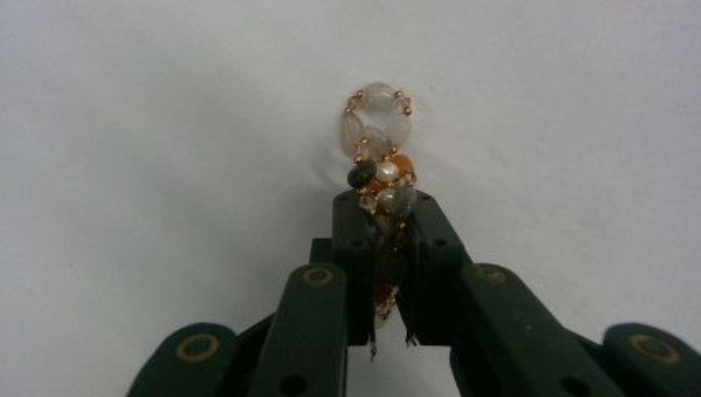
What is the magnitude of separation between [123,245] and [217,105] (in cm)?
5.5

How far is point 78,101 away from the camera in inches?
4.31

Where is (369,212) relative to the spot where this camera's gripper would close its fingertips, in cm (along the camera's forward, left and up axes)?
(-2.7, 0.4, 0.5)

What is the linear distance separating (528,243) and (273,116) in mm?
87

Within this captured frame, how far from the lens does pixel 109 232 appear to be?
11.4 cm

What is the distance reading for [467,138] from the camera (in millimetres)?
107

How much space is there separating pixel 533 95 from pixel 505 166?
0.074 ft

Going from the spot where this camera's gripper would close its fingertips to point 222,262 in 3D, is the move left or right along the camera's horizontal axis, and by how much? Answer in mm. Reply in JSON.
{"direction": "left", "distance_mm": 49}

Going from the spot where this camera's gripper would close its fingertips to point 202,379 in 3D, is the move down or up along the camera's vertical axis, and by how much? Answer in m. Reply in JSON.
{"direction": "down", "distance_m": 0.018}

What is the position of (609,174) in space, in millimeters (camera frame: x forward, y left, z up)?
(107, -78, 8)

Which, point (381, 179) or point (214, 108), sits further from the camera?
point (214, 108)

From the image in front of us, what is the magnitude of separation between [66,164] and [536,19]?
0.149 metres

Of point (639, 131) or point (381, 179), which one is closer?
point (381, 179)

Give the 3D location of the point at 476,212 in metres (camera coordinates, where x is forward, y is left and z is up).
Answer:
(0.110, -0.039, -0.004)

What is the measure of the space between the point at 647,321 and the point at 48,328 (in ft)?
0.636

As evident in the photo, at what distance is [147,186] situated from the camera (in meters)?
0.112

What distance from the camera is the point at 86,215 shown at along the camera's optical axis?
0.113 metres

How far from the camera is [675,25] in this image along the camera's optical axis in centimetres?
10.3

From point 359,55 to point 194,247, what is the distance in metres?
0.078

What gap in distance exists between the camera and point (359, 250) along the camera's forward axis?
0.243 ft

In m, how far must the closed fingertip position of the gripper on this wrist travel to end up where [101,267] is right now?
0.090

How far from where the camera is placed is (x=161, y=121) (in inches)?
4.31

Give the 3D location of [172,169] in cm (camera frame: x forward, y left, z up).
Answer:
(11.1, 5.5, 0.9)

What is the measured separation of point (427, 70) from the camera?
0.106 metres

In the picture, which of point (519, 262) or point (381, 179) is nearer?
point (381, 179)
